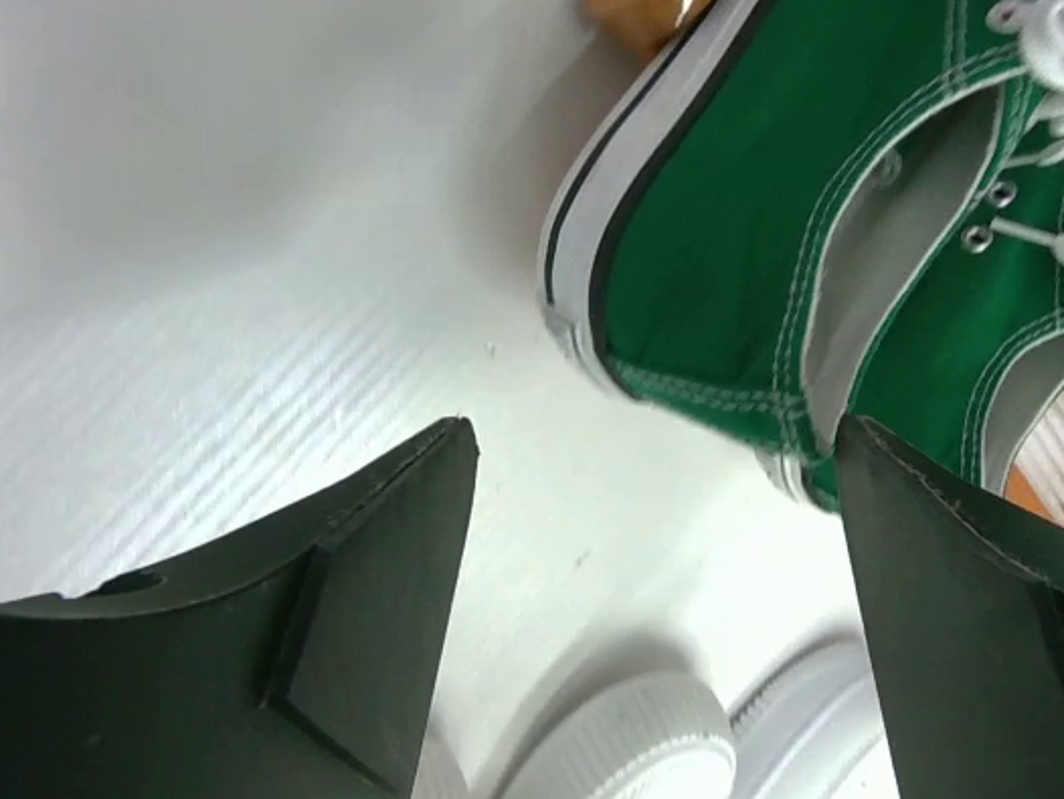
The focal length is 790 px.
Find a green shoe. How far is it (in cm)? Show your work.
Position in the image: (747, 223)
Opposite edges: (719, 0), (970, 223)
Size in pixels = sqrt((970 - 719)^2 + (223 - 0)^2) = 336 px
True size ≈ 8.0 cm
Distance from the camera = focal length * true size / size in pixels = 790 * 8.0 / 336 = 18.8 cm
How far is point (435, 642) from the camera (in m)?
0.125
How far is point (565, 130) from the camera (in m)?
0.215
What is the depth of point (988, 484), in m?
0.226
